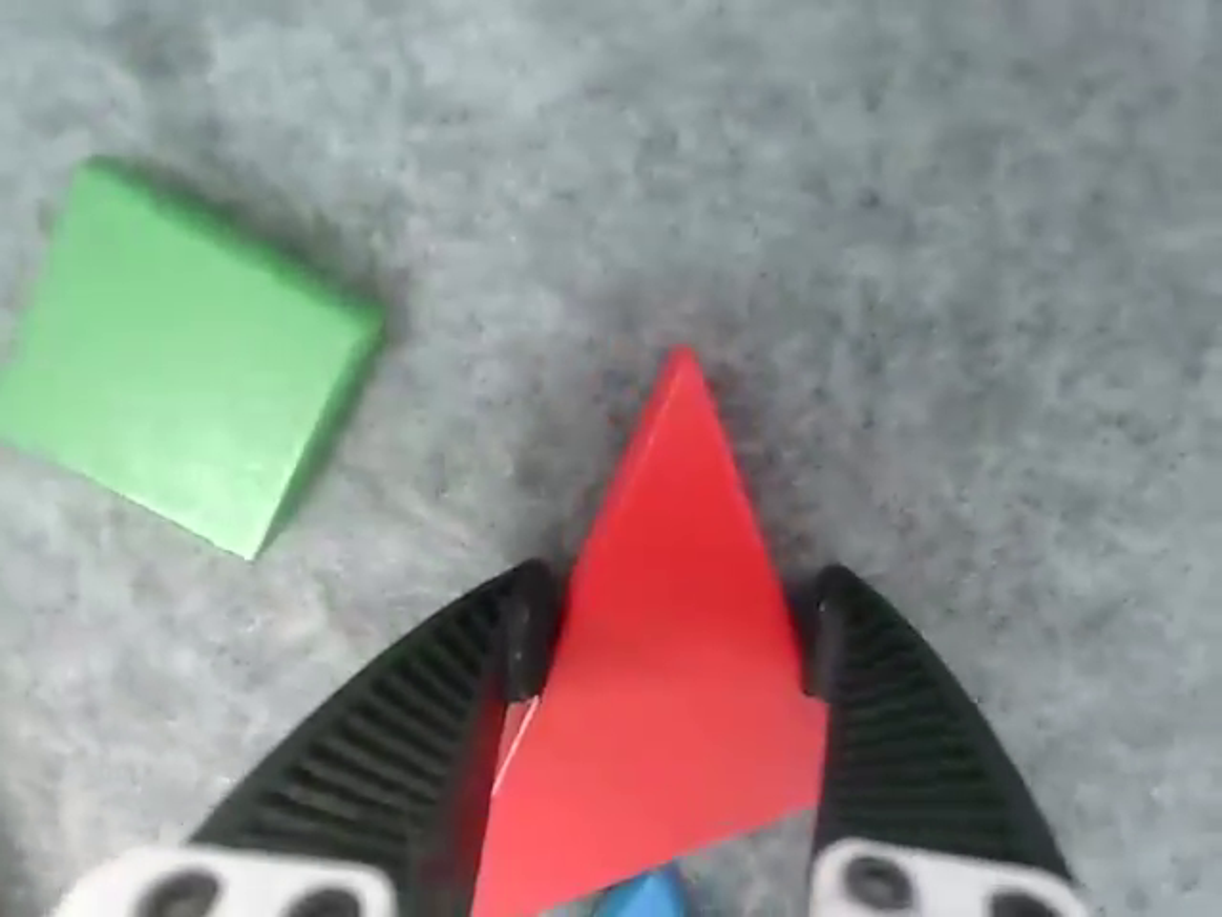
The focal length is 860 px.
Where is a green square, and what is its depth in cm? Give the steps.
Location: (182, 360)
Endpoints: (114, 490), (242, 231)
Span in the image = √((242 − 114)² + (490 − 231)²) = 289 px
Real span ≈ 3.6 cm
Depth = focal length × real span / span in the image = 860 × 3.6 / 289 = 10.7 cm
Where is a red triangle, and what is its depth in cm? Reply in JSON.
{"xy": [669, 648], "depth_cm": 11.5}
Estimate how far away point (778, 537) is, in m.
0.119
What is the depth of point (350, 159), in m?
0.103
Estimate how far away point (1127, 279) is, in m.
0.108
